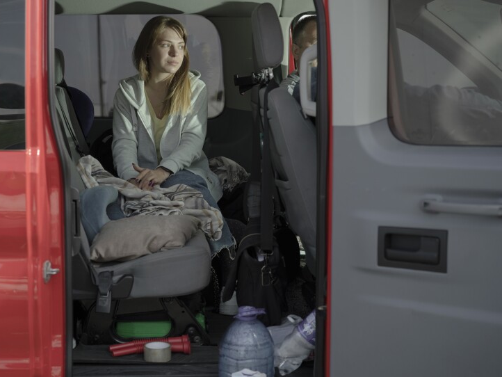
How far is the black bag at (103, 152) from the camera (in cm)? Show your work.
Edge pixels: (111, 128), (115, 176)
True span: about 27.0 cm
Apparent span = sqrt((115 - 111)^2 + (176 - 128)^2) = 48 px
Focal length: about 780 px
Depth = focal length * true span / apparent span = 780 * 27.0 / 48 = 438.8 cm
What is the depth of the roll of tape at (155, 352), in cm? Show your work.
Edge pixels: (143, 352), (171, 352)
True span: about 10.5 cm
Apparent span = 171 - 143 = 28 px
Depth = focal length * true span / apparent span = 780 * 10.5 / 28 = 292.5 cm
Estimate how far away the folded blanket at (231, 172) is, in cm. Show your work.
Edge pixels: (211, 158), (230, 191)
True span: about 20.5 cm
Apparent span = sqrt((230 - 211)^2 + (191 - 158)^2) = 38 px
Depth = focal length * true span / apparent span = 780 * 20.5 / 38 = 420.8 cm
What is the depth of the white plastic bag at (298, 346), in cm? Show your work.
Edge pixels: (316, 318), (275, 366)
True span: about 22.3 cm
Apparent span = sqrt((316 - 275)^2 + (366 - 318)^2) = 63 px
Depth = focal length * true span / apparent span = 780 * 22.3 / 63 = 276.1 cm
